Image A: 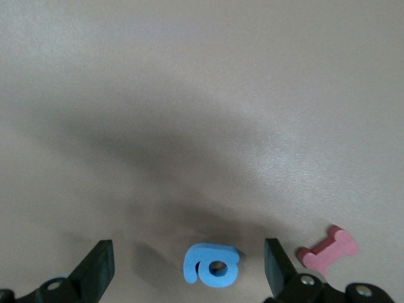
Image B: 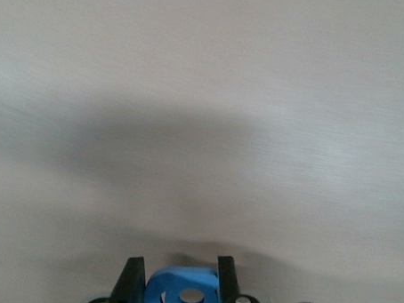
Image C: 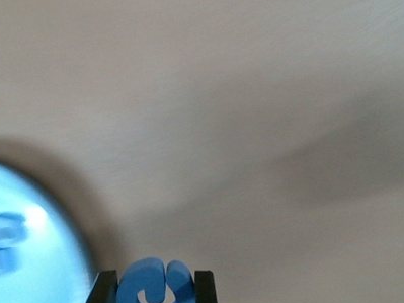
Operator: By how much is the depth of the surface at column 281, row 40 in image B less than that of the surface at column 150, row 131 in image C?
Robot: 7.7 centimeters
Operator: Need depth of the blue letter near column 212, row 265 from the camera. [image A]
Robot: 16.1 centimeters
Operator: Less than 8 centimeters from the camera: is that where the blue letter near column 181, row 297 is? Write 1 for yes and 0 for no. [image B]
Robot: 0
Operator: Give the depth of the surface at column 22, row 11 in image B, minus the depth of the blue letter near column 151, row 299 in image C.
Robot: 3.2 centimeters
